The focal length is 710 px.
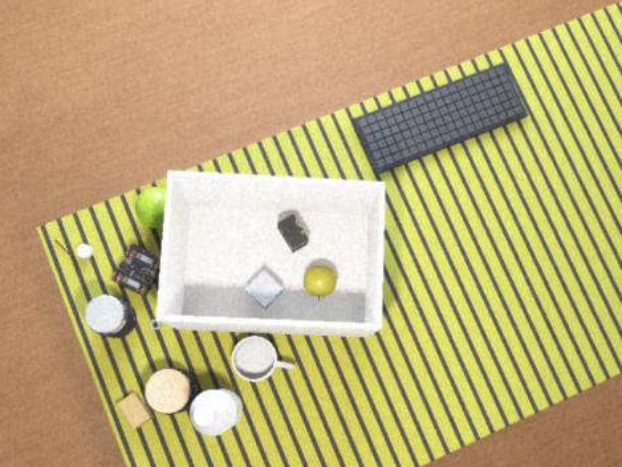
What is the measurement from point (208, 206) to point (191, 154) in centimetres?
104.5

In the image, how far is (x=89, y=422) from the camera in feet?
7.456

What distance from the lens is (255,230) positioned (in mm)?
1460

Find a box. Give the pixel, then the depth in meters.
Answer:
(292, 234), 1.406 meters

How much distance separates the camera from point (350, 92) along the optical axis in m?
2.529

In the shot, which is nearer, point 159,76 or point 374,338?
point 374,338

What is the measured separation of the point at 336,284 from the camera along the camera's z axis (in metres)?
1.400

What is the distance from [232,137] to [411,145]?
1111 millimetres

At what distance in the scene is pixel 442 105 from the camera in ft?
4.962

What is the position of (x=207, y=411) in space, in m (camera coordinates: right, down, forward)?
(-0.160, 0.275, 1.094)

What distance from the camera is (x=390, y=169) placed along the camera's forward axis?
149.0cm

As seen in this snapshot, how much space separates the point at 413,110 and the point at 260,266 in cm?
46.0

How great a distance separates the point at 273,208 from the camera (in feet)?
4.789

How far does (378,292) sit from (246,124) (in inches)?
55.27

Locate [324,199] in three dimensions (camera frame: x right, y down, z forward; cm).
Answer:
(2.6, -6.5, 136.9)

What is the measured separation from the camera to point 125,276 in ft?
4.626

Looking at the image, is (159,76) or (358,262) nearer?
(358,262)

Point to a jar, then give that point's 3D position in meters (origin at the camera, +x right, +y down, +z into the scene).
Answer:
(110,316), at (-0.365, 0.152, 1.310)

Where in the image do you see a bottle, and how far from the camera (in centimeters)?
(215, 411), 112.4 centimeters
